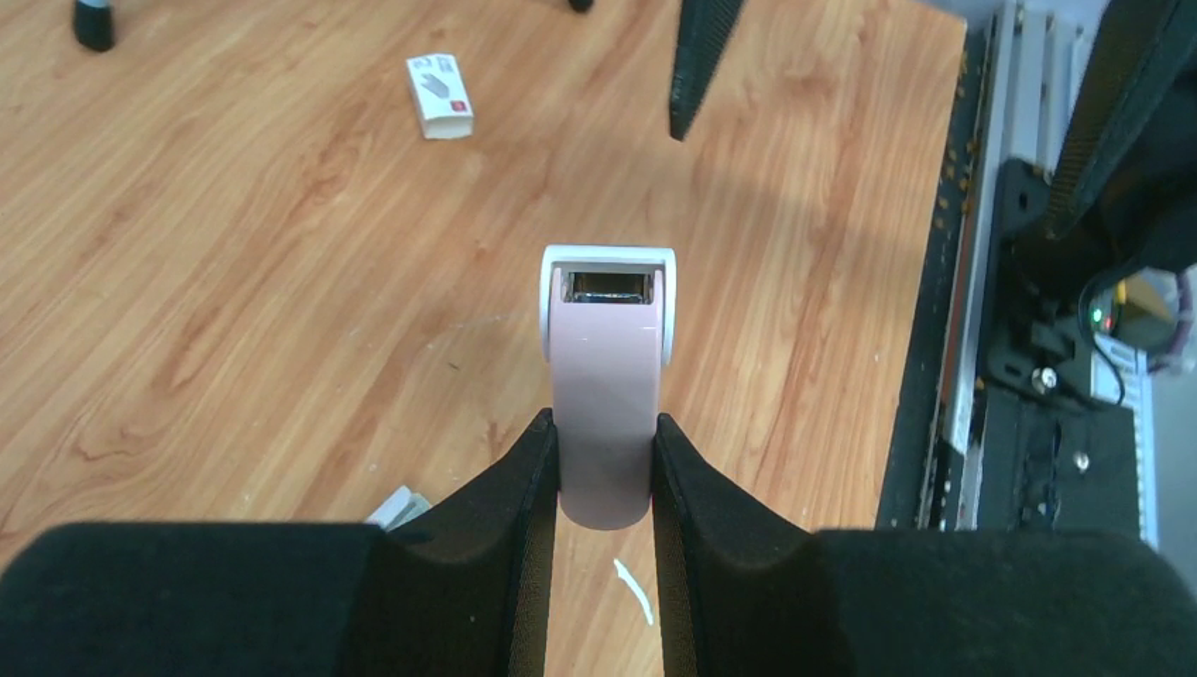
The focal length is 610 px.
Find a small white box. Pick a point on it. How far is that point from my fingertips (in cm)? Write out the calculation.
Where the fingertips would meet: at (606, 420), depth ≈ 14.9 cm
Small white box: at (434, 74), depth ≈ 38.2 cm
Ahead = object depth − fingertip depth = 38.2 − 14.9 = 23.3 cm
Right of the fingertips ≈ -11.0 cm
Down from the fingertips ≈ -18.9 cm
Straight-line distance = √(ahead² + right² + down²) = √(23.3² + (-11.0)² + (-18.9)²) = 32.0 cm
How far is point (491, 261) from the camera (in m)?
0.354
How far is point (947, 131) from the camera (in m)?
0.471
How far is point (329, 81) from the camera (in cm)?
38.9
